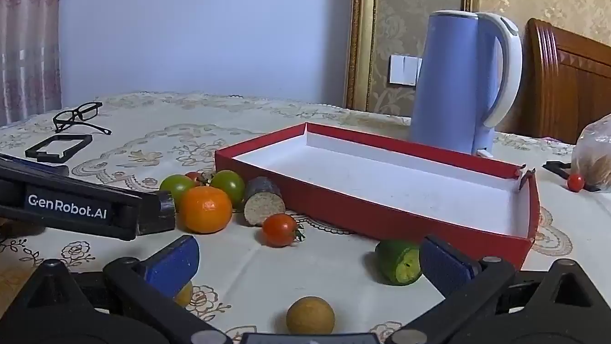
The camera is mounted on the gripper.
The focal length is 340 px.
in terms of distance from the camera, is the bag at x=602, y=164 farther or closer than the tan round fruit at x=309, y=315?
farther
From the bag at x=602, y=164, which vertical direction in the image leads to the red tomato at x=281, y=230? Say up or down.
down
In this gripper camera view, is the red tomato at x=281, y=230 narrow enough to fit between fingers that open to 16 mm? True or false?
False
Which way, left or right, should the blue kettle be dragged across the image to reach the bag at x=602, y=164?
right
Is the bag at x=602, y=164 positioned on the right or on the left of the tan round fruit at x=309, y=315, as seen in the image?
right
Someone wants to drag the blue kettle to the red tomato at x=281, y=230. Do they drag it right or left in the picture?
left
